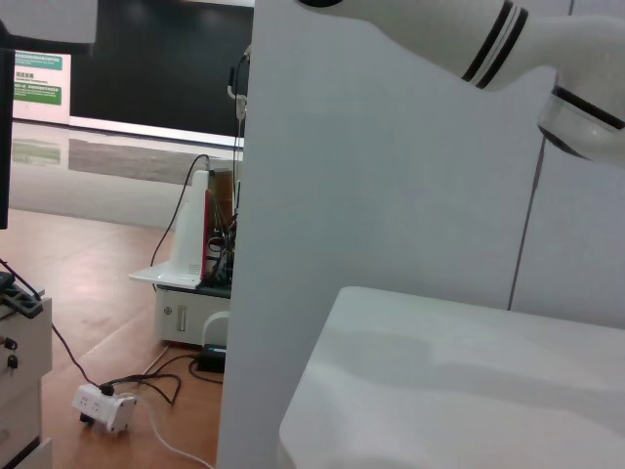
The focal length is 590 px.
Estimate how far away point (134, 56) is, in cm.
473.4
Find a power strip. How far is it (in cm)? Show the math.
Pixel: (103, 405)
Edge pixels: (74, 397), (131, 416)
Size in the image = sqrt((131 - 74)^2 + (416 - 397)^2) = 60 px
Physical size: about 15.9 cm
Depth = focal length * physical size / size in the image = 590 * 15.9 / 60 = 156.3 cm
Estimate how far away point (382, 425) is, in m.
0.438
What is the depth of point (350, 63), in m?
0.730
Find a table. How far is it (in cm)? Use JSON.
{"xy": [439, 392], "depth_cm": 50.1}
